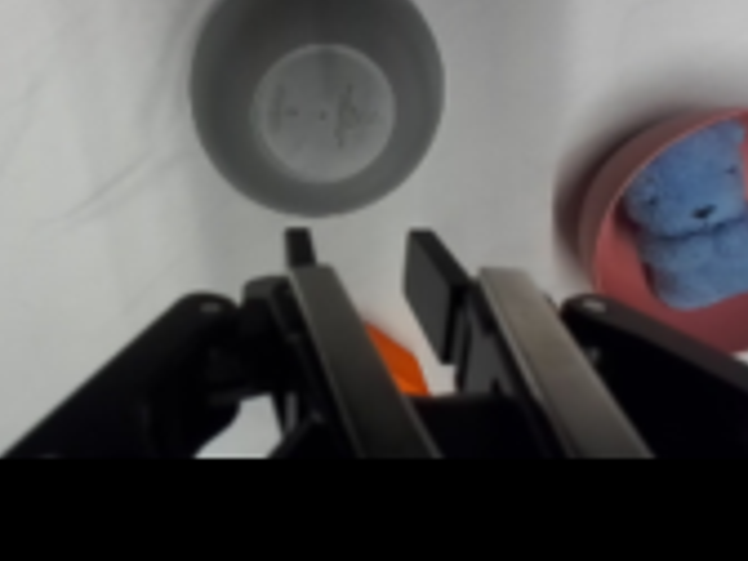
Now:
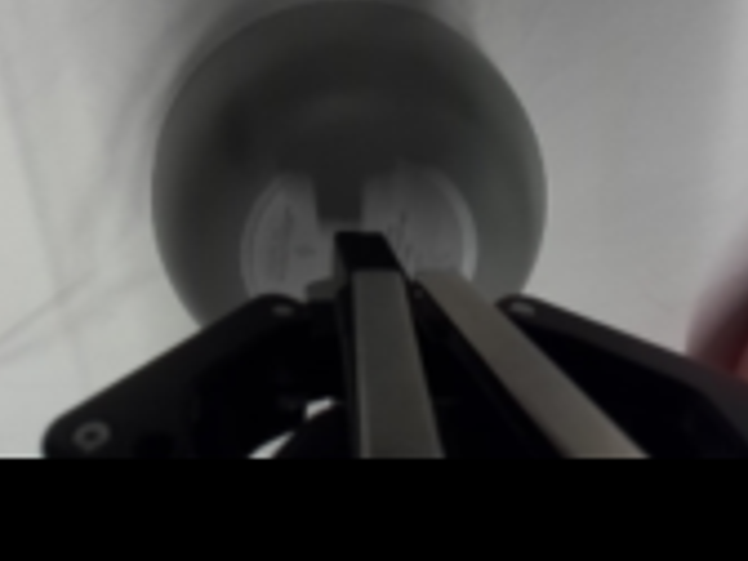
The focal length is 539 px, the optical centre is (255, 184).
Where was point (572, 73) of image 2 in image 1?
[462, 6]
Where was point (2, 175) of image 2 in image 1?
[89, 85]
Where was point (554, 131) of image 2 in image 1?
[453, 46]
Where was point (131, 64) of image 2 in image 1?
[176, 6]
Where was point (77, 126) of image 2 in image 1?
[140, 50]
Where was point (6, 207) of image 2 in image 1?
[92, 107]
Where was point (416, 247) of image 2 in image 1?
[356, 106]
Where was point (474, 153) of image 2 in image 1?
[392, 52]
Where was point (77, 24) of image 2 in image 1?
out of view
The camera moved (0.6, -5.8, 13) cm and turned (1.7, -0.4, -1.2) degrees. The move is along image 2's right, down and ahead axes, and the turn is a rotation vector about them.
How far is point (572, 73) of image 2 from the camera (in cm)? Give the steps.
Same point in image 1: (462, 6)
Lens distortion: small
With the camera's turn undone = (462, 6) rotated by (-1.7, 0.4, 1.2) degrees = (468, 27)
Shift in x = 468 − 572 = -104 px
Pixels from centre = 468 − 255 = 213 px
Depth = (focal length × move right − pixels from centre × move ahead) / shift = (539 × 0.6 − 213 × 13) / (-104) = (323.4 − 2769) / (-104) = -2445.6 / (-104) = 23.5 cm
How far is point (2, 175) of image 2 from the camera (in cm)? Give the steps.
Same point in image 1: (89, 85)
Lens distortion: small
With the camera's turn undone = (89, 85) rotated by (-1.7, 0.4, 1.2) degrees = (96, 98)
Shift in x = 96 − 2 = 94 px
Pixels from centre = 96 − 255 = -159 px
Depth = (focal length × move right − pixels from centre × move ahead) / shift = (539 × 0.6 − (-159) × 13) / 94 = (323.4 − (-2067)) / 94 = 2390.4 / 94 = 25.4 cm
